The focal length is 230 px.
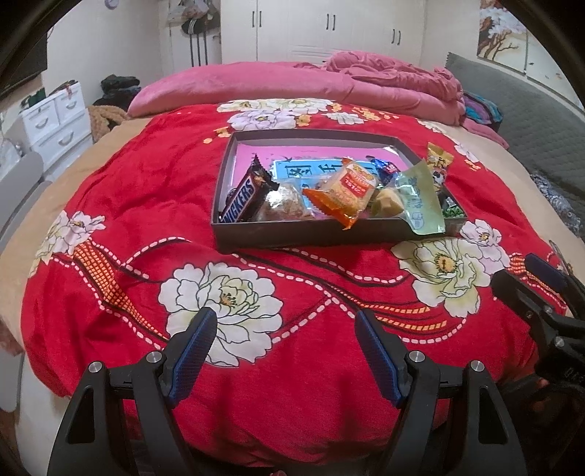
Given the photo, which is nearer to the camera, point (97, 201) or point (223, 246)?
point (223, 246)

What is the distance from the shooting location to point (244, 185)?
7.80 inches

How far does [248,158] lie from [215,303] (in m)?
0.237

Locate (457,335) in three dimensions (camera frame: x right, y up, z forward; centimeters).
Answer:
(15.6, -7.8, 15.5)

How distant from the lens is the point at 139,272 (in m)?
0.170

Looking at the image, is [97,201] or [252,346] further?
[97,201]

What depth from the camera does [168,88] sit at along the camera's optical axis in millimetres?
547

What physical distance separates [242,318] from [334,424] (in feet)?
0.349

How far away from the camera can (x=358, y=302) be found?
0.596ft

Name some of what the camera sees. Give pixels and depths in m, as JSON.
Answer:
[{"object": "green packet", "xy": [421, 205], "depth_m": 0.196}, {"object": "soft bed", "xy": [146, 205], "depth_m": 0.258}]

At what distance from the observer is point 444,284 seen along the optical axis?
191 mm

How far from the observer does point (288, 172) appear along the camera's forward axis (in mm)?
303

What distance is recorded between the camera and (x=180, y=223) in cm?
22.9

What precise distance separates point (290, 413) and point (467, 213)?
35.5 cm

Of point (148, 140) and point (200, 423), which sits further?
point (148, 140)

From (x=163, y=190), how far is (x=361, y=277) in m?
0.275

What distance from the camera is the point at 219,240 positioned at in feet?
0.673

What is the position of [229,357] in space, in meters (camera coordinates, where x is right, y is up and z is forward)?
(-0.042, -0.076, 0.146)
